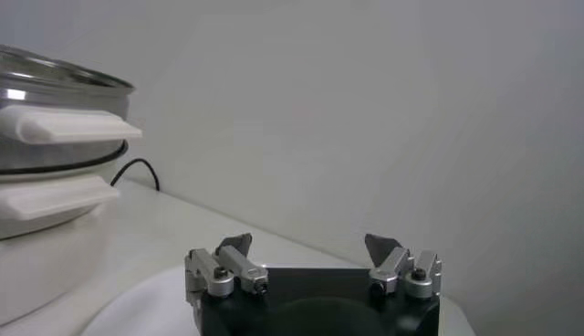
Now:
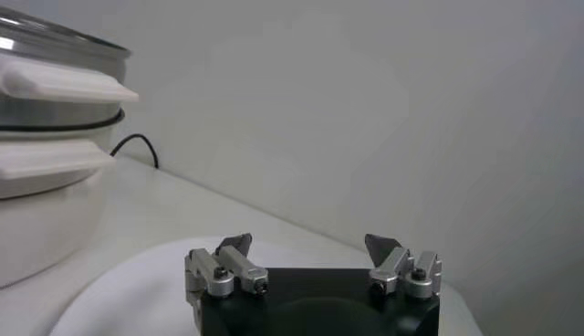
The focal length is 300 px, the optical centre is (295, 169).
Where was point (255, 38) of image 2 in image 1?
[250, 64]
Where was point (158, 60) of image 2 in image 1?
[157, 87]
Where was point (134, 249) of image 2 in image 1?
[139, 275]
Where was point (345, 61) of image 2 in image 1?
[337, 83]
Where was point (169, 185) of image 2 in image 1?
[170, 208]
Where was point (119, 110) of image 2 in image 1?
[123, 142]
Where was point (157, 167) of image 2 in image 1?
[158, 189]
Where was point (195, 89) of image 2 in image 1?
[194, 113]
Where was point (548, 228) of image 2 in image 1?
[542, 238]
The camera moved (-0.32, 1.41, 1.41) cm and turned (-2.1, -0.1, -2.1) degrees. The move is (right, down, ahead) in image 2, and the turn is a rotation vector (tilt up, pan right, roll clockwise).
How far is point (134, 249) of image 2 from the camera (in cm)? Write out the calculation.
In image 1: (139, 275)
Lens distortion: small
Without the rotation = (139, 275) rotated by (2.1, 0.1, 2.1) degrees = (138, 257)
Shift in y = 257 - 249 = 8 px, too small to triangulate
Estimated depth ~ 35.8 cm
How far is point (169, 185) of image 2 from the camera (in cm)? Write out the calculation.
In image 1: (170, 208)
Lens distortion: small
Without the rotation = (170, 208) rotated by (2.1, 0.1, 2.1) degrees = (170, 192)
Shift in y = 192 - 185 = 7 px, too small to triangulate
Estimated depth ~ 55.1 cm
